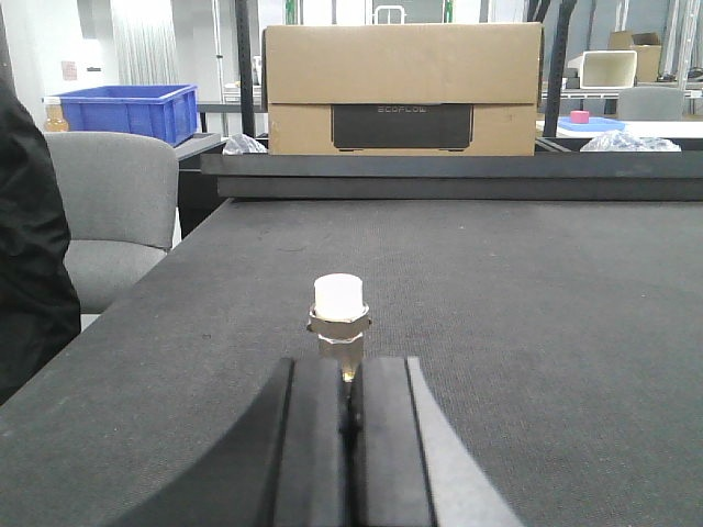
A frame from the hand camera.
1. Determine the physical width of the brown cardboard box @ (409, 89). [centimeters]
21.5
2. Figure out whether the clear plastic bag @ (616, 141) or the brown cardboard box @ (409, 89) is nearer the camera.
brown cardboard box
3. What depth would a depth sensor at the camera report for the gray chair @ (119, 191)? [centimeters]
124.1
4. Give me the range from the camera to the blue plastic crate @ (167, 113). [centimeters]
167.5
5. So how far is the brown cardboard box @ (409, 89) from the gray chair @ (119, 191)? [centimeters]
71.1
